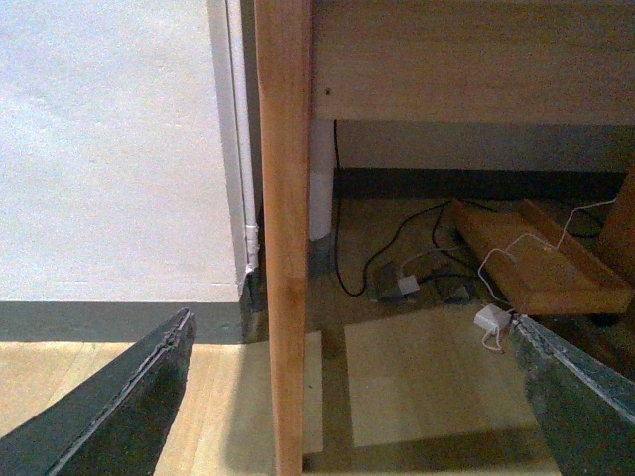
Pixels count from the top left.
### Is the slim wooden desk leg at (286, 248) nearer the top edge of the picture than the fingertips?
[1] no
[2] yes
[2]

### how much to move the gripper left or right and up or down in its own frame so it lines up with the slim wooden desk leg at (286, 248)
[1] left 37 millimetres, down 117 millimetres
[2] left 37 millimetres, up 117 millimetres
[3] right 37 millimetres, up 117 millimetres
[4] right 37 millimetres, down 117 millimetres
[1]

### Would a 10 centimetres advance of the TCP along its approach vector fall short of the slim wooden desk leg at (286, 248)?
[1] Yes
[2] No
[1]

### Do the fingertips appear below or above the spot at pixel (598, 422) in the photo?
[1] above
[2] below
[1]

